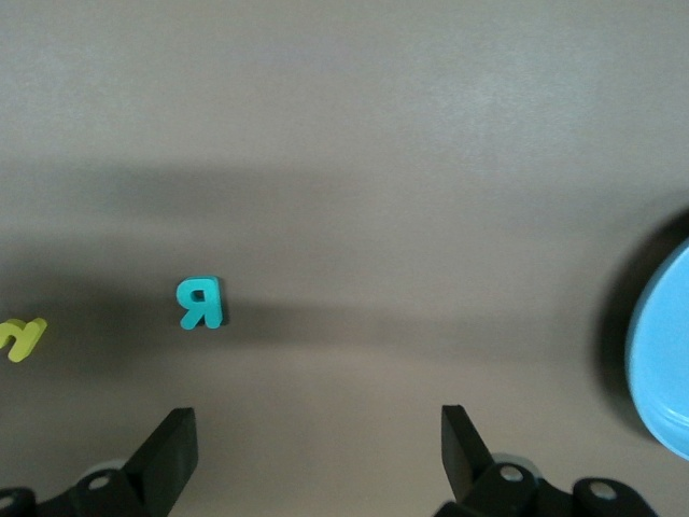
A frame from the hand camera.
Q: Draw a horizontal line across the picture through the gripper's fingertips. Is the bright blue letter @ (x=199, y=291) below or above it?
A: above
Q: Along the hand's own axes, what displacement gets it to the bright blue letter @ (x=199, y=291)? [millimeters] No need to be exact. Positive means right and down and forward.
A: -82, -28, 106
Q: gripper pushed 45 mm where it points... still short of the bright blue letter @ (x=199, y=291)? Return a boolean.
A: true
